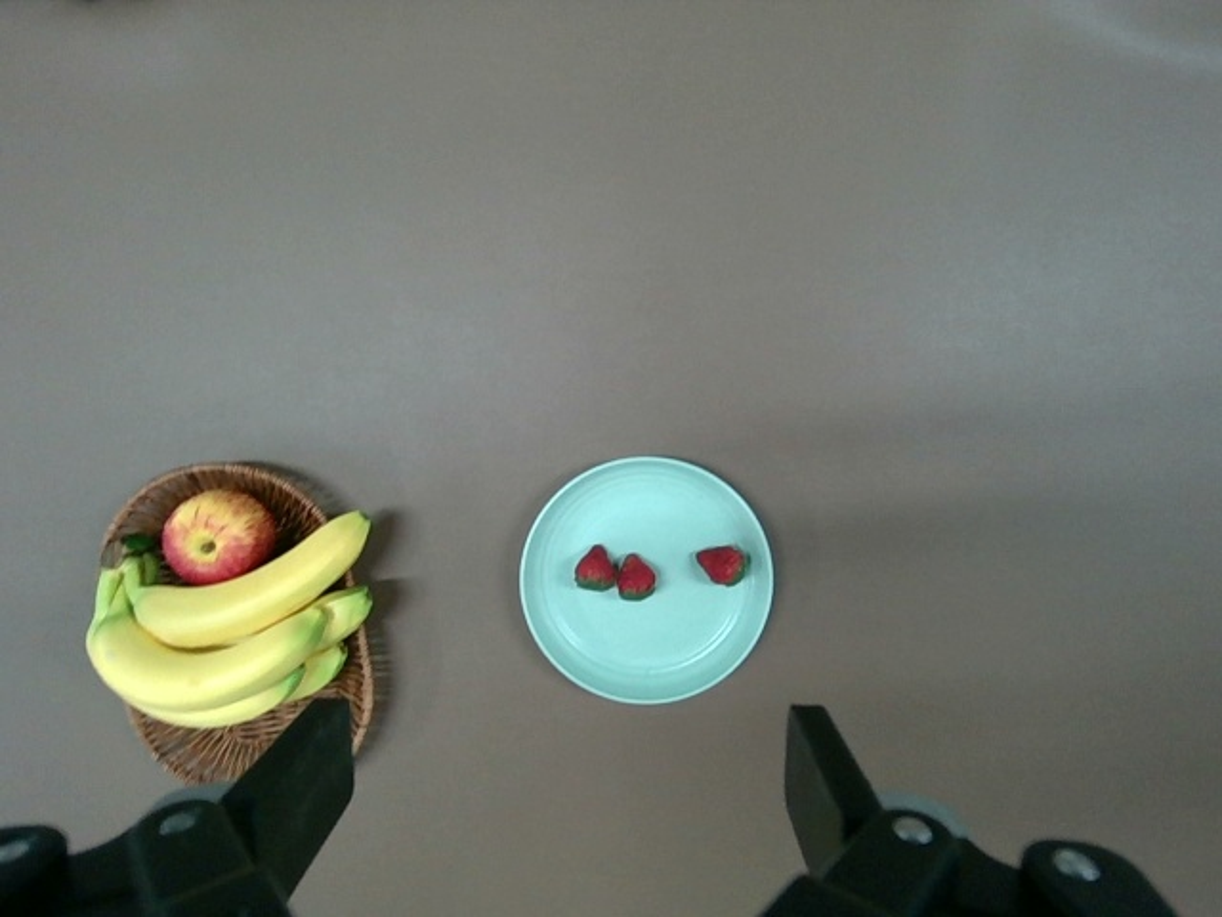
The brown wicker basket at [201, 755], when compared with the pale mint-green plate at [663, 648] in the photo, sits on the left.
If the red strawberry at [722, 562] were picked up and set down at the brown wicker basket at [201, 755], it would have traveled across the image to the left.
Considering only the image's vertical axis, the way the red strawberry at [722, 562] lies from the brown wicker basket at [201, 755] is up.
